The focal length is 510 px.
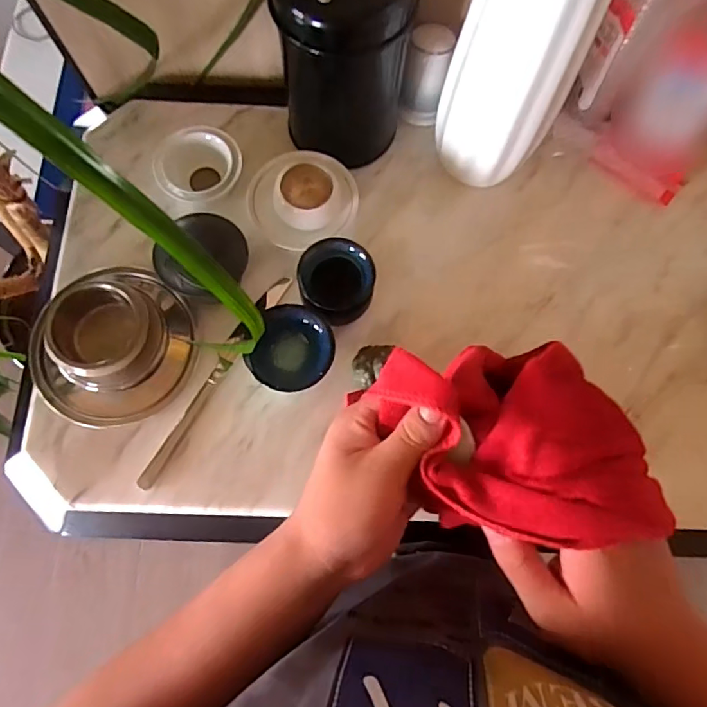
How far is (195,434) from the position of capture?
423mm

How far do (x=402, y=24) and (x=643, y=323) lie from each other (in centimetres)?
31.2

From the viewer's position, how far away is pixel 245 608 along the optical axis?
0.264 metres

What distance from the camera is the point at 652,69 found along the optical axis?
1.319 feet

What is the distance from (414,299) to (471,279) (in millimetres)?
54

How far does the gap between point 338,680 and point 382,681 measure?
2.0cm

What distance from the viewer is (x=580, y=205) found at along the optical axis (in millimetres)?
475

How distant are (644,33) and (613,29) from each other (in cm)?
2.5

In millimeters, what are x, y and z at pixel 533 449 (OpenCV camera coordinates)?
(90, 48, 256)

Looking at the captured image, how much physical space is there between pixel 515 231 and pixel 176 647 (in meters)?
0.407

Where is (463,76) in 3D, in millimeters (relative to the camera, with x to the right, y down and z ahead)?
(82, -206, 383)

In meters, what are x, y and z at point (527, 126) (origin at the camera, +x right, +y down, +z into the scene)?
(0.133, -0.173, 0.394)

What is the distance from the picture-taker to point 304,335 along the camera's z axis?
0.405 meters

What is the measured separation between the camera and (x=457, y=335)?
1.470ft

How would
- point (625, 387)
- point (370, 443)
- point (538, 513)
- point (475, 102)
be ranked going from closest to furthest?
1. point (538, 513)
2. point (370, 443)
3. point (475, 102)
4. point (625, 387)

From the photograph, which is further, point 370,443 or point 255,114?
point 255,114

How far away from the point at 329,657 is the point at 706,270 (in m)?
0.452

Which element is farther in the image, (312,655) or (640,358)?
(640,358)

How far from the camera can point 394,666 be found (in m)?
0.244

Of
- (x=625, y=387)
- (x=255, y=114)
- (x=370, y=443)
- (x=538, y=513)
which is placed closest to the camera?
(x=538, y=513)

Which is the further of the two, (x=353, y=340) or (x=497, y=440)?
(x=353, y=340)

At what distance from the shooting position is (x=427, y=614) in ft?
0.932

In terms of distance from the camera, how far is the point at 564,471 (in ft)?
0.815
